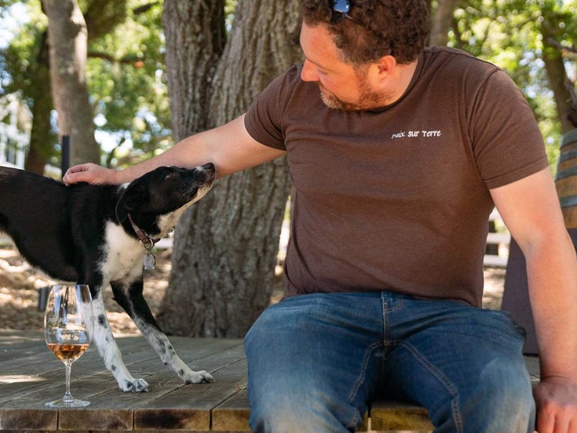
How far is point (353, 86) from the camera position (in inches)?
98.6

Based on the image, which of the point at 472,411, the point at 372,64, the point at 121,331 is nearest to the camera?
the point at 472,411

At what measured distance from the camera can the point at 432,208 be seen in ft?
8.13

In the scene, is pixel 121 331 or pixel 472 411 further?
pixel 121 331

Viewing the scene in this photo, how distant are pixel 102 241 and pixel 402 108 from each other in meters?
1.53

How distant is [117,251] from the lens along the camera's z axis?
3.38 metres

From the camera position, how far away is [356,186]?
254cm

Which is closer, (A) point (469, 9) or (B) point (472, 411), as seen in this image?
(B) point (472, 411)

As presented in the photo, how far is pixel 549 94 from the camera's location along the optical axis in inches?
1029

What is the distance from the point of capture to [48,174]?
22.1 m

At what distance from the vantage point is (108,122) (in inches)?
945

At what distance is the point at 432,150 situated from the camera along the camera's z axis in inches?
96.8

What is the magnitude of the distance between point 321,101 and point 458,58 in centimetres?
50

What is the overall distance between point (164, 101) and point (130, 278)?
19.5m

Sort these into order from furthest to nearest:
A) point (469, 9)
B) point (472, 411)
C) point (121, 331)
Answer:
point (469, 9)
point (121, 331)
point (472, 411)

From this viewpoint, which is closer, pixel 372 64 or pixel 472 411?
pixel 472 411

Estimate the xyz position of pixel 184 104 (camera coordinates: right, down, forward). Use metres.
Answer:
(-0.78, -0.84, 5.73)

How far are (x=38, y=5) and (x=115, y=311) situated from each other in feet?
31.9

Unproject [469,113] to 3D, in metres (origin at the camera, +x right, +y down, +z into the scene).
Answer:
(0.57, -0.32, 2.42)

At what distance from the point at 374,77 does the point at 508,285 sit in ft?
8.30

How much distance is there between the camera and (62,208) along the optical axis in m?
3.51

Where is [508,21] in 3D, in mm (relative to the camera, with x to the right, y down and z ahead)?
(4342, -3847, 15254)

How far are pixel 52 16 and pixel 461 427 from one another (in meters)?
7.77
